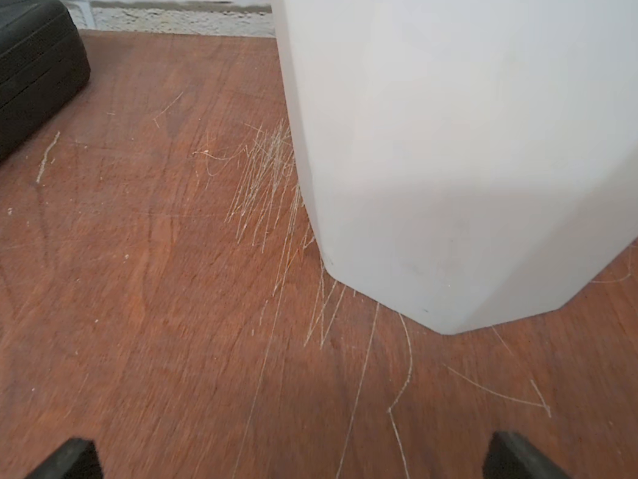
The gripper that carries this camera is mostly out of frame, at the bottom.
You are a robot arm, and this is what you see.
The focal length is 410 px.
Operator: Teleop check: in the wrist view, should I jog up or down to line up with the bin located at (521,89), and how far?
Robot: Up 2.8 inches
Operator: The bin located at (521,89) — how far ahead of the fingertips along the approach axis?
Robot: 1.6 inches
Operator: how much to nudge the hand left or right for the bin located at (521,89)
Robot: Right 2.1 inches
